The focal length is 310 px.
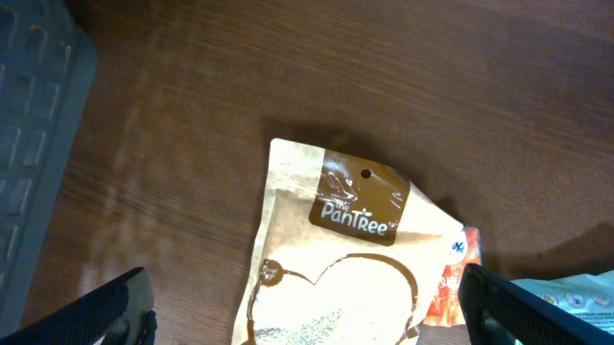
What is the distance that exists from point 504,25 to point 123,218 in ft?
1.244

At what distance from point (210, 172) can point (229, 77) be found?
86mm

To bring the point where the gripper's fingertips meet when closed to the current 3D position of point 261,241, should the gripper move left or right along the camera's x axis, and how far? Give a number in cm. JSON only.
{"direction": "left", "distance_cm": 3.9}

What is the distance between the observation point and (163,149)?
0.277 m

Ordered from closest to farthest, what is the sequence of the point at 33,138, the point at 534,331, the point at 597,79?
the point at 534,331, the point at 33,138, the point at 597,79

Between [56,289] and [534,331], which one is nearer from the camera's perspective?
[534,331]

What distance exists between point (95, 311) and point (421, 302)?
9.19 inches

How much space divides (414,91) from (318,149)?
104mm

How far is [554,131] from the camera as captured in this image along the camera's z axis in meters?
0.268

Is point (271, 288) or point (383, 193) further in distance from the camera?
point (271, 288)

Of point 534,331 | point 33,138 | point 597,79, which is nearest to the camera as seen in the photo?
point 534,331

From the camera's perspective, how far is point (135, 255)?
0.899ft

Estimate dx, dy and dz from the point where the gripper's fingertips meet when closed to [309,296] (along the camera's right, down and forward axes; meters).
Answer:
(0.002, 0.068, 0.162)

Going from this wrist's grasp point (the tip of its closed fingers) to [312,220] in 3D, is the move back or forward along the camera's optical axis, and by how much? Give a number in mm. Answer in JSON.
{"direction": "forward", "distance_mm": 156}

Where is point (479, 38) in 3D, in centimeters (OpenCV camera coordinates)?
(15.1, -11.9, 27.3)

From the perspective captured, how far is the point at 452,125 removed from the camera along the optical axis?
0.888ft

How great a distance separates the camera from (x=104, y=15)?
0.926 feet

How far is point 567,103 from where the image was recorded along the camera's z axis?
269 mm

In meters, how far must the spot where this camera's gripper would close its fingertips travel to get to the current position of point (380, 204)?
0.157

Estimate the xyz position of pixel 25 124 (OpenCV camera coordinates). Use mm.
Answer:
(-205, -36, 223)

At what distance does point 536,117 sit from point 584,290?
14.4 cm

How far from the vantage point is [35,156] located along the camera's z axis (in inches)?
9.46

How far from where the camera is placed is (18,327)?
27.5 cm

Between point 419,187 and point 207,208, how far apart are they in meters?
0.186

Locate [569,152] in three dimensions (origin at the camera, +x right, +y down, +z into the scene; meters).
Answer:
(0.227, -0.018, 0.267)

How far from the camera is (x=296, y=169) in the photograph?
25.8 centimetres

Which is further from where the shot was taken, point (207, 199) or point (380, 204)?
point (207, 199)
